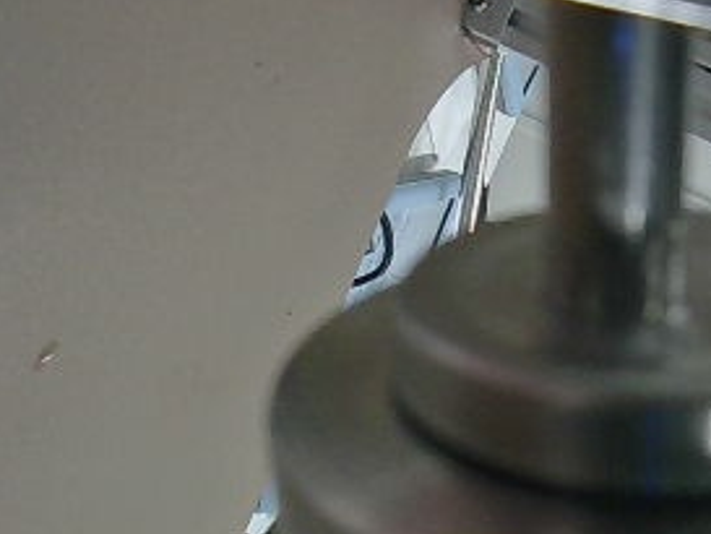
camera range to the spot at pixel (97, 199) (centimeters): 38.2
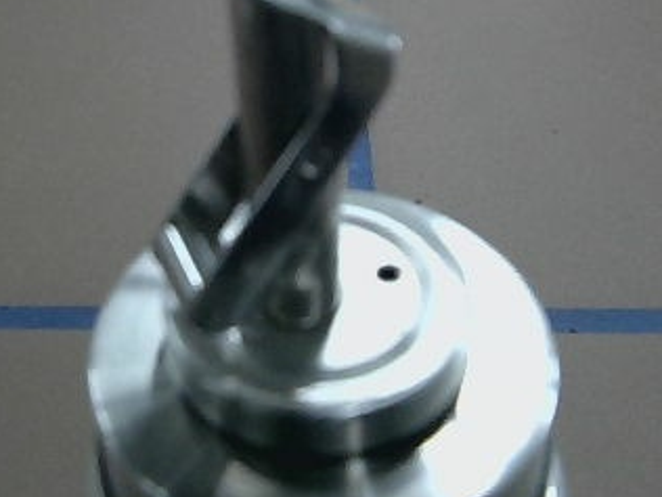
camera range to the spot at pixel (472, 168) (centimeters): 38.6
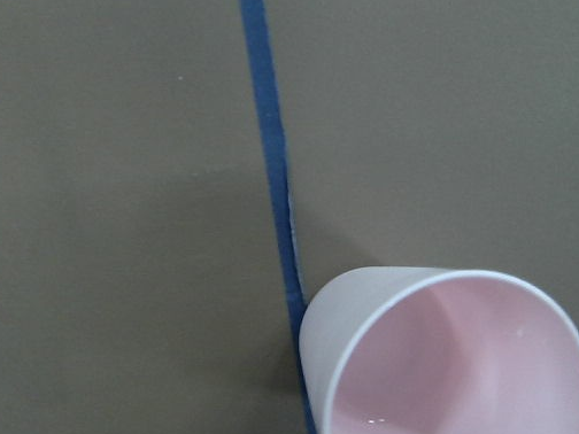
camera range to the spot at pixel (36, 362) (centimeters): 20.4
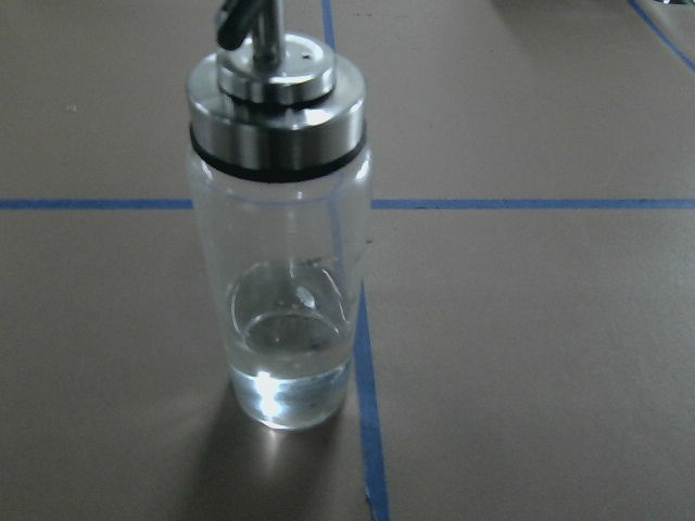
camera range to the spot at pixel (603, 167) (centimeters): 41.1
